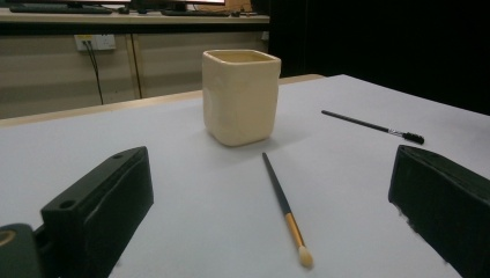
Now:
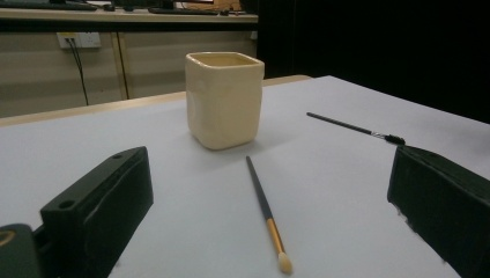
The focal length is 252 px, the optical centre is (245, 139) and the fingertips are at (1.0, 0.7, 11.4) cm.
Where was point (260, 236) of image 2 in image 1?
[279, 231]
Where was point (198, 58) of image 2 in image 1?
[215, 55]
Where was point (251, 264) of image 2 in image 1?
[271, 258]
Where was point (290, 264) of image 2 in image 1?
[311, 258]
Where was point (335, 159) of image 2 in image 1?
[352, 156]
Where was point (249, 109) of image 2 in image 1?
[265, 105]
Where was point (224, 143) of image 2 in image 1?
[241, 139]
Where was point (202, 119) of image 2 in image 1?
[219, 116]
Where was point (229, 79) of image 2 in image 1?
[246, 75]
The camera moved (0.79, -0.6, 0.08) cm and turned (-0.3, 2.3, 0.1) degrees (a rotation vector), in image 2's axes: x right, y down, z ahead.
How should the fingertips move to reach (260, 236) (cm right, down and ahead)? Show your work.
Same point in image 1: (279, 231)
Lens distortion: small
Without the rotation = (279, 231) rotated by (0.3, -2.3, -0.1) degrees = (269, 229)
Shift in x = 269 − 260 = 9 px, too small to triangulate
Depth by eye ≈ 21.6 cm
Right of the camera = (x − centre x) × depth ÷ focal length = (260 − 245) × 21.6 ÷ 252 = 1.3 cm
Down from the camera = (y − centre y) × depth ÷ focal length = (236 − 139) × 21.6 ÷ 252 = 8.3 cm
Offset = (right, down, depth) − fingertips = (1.3, 8.3, 21.6) − (1.0, 0.7, 11.4) = (0.3, 7.6, 10.2) cm
Between the fingers? no
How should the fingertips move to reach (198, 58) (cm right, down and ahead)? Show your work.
Same point in image 1: (215, 55)
Lens distortion: small
Without the rotation = (215, 55) rotated by (0.3, -2.3, -0.1) degrees = (204, 53)
Shift in x = 204 − 198 = 6 px, too small to triangulate
Depth by eye ≈ 33.1 cm
Right of the camera = (x − centre x) × depth ÷ focal length = (198 − 245) × 33.1 ÷ 252 = -6.2 cm
Down from the camera = (y − centre y) × depth ÷ focal length = (58 − 139) × 33.1 ÷ 252 = -10.6 cm
Offset = (right, down, depth) − fingertips = (-6.2, -10.6, 33.1) − (1.0, 0.7, 11.4) = (-7.2, -11.3, 21.7) cm
Between the fingers? no
